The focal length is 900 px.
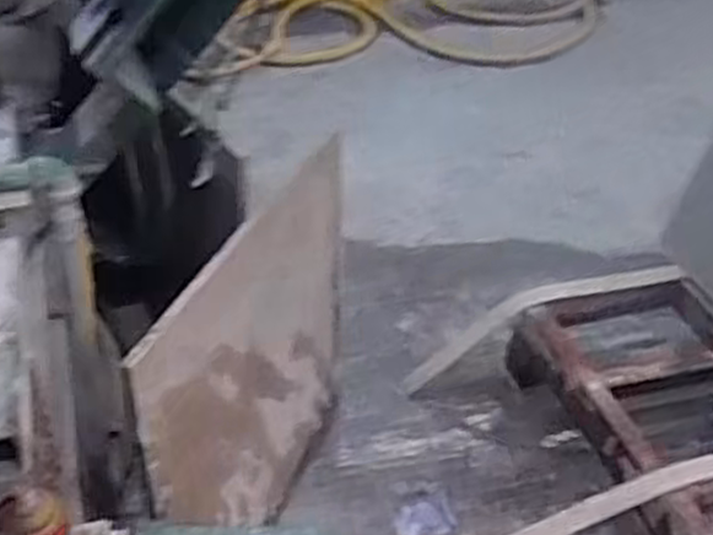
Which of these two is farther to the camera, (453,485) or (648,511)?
(453,485)

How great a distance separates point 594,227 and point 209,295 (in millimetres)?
1691

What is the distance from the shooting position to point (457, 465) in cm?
179.5

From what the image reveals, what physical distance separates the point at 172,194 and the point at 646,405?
0.990 metres

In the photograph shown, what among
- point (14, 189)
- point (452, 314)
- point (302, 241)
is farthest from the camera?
point (452, 314)

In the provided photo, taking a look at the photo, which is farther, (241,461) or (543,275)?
(543,275)

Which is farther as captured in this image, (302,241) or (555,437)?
(555,437)

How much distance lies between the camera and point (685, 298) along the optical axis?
2.010 m

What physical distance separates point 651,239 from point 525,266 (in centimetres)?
35.9

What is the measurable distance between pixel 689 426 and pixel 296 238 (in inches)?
38.49

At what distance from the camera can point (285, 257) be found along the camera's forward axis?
134.6 centimetres

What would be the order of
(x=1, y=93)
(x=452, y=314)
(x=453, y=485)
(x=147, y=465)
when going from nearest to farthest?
(x=147, y=465)
(x=1, y=93)
(x=453, y=485)
(x=452, y=314)

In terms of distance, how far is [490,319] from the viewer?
6.200ft

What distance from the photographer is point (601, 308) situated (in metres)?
1.988

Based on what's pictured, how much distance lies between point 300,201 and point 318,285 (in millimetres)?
246

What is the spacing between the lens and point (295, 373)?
154.9 cm

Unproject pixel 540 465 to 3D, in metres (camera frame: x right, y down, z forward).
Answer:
(0.361, 0.392, 1.812)

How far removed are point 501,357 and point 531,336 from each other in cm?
13.1

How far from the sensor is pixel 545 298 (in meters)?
1.888

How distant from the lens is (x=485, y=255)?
99.13 inches

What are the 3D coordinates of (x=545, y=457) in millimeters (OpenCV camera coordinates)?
(376, 380, 1840)

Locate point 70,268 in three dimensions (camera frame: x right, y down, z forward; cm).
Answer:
(-35.7, 0.1, 110.4)

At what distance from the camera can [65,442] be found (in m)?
1.509
